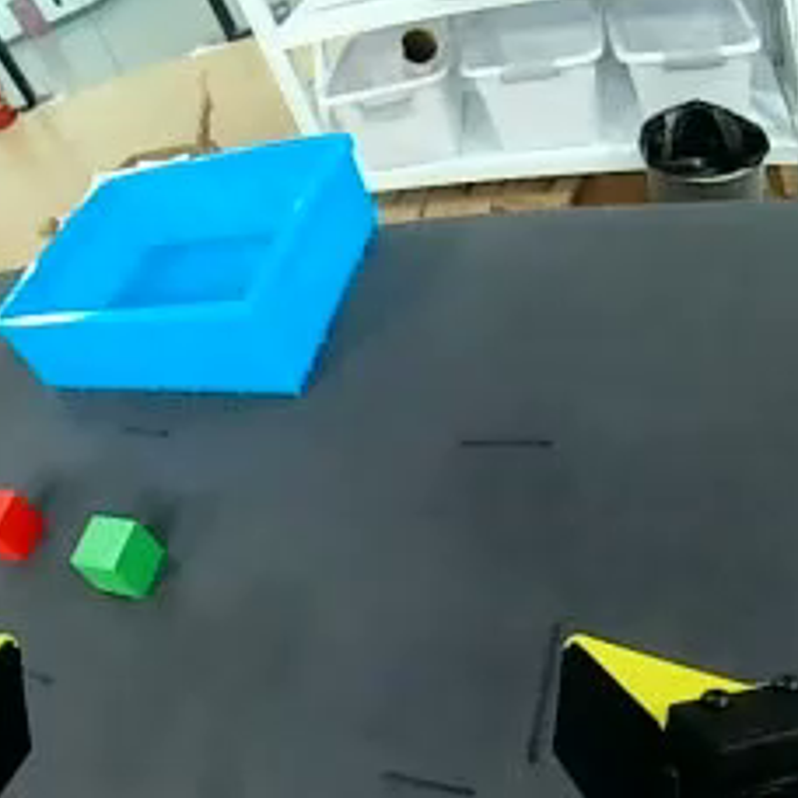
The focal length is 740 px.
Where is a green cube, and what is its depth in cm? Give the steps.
Location: (113, 558)
Endpoints: (79, 536), (160, 577)
Apparent size = √((160 - 79)² + (577 - 536)²) = 91 px
Physical size ≈ 4.6 cm
Distance = focal length × physical size / apparent size = 740 × 4.6 / 91 = 37.4 cm
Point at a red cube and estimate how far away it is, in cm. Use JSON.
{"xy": [5, 523], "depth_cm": 40.1}
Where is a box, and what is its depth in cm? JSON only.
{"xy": [173, 355], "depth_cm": 42.5}
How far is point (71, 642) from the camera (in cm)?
35.4
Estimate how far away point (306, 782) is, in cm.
26.2
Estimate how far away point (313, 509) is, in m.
0.357
